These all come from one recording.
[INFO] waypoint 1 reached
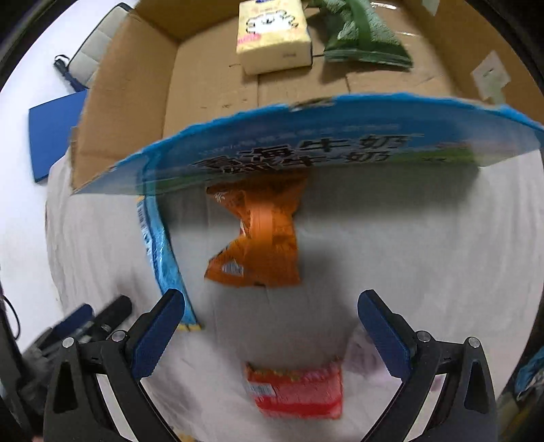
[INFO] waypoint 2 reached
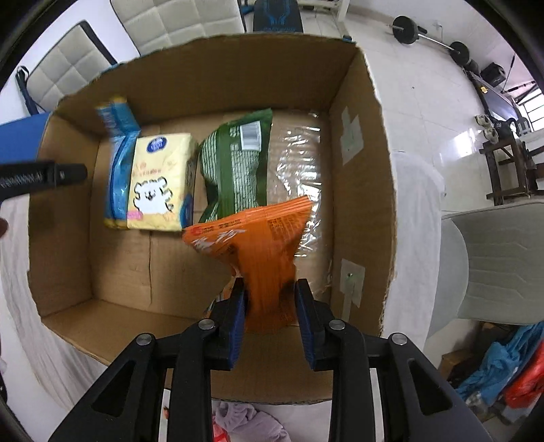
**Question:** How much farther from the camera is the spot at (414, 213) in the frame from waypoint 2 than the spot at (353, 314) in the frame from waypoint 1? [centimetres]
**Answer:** 6.0 cm

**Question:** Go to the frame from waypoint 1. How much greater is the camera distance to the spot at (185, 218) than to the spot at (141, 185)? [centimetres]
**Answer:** 6.4 cm

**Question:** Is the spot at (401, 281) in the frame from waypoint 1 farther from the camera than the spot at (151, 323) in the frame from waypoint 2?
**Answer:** No

